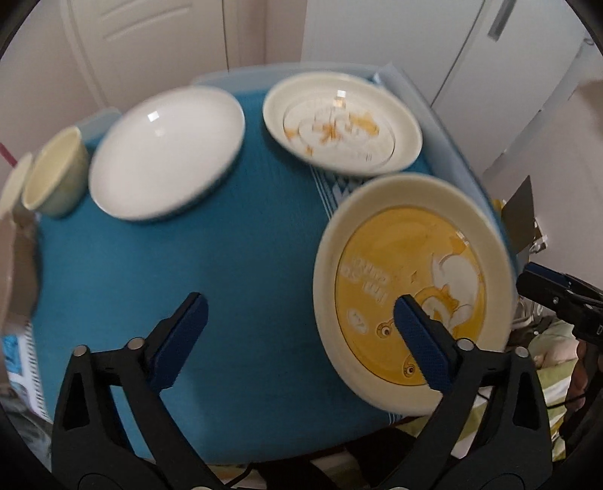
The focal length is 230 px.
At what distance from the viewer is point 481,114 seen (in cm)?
42.2

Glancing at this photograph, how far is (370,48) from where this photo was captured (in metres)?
0.281

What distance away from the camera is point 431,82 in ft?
1.136

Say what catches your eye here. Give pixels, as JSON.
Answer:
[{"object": "blue-clothed table", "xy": [226, 264]}, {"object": "cream bowl", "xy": [52, 173]}, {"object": "yellow cartoon plate", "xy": [411, 286]}, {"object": "plain white plate", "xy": [166, 150]}, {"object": "brown square bowl", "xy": [19, 271]}]

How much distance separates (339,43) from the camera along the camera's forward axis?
0.890ft

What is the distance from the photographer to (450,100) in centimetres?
39.0
